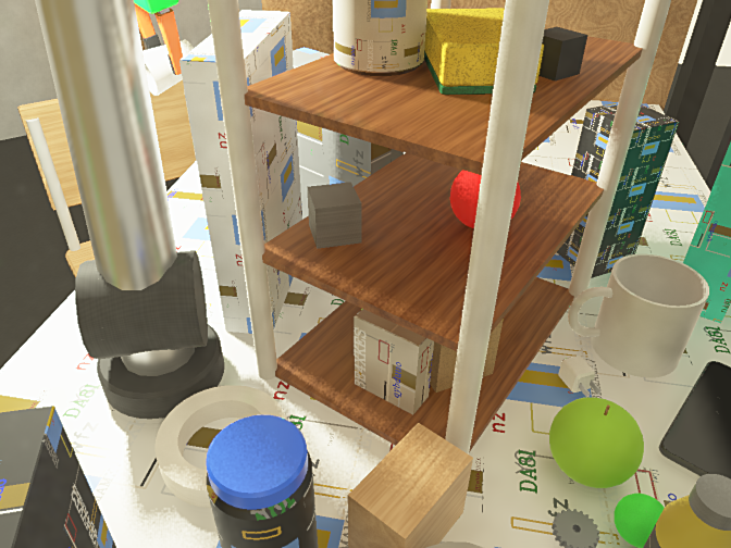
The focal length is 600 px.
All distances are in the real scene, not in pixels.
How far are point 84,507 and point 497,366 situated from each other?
1.302 feet

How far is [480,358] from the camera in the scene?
1.373ft

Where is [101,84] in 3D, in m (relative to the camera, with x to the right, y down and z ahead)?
(-0.197, -0.142, 0.445)

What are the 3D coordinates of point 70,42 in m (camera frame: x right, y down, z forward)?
(-0.214, -0.167, 0.431)

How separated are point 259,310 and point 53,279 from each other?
78.79 inches

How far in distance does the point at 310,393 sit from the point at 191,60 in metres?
0.319

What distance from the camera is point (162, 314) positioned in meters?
0.513

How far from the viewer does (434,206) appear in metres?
0.592

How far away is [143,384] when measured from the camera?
1.811 feet

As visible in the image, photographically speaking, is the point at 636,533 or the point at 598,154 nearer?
the point at 636,533

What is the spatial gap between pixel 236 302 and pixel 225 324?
0.036m

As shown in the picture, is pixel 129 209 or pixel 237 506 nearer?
pixel 237 506

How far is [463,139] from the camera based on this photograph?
37.4cm

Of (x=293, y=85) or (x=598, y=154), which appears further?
(x=598, y=154)

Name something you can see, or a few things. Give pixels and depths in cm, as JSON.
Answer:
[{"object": "ball", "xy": [636, 518], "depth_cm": 44.9}, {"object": "sponge", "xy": [465, 49], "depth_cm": 41.9}, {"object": "charger", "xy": [578, 375], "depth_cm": 58.2}, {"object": "cube", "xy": [561, 53], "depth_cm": 45.4}]

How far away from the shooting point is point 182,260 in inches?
20.98

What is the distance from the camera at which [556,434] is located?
1.635 feet

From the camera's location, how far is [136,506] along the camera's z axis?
0.490m
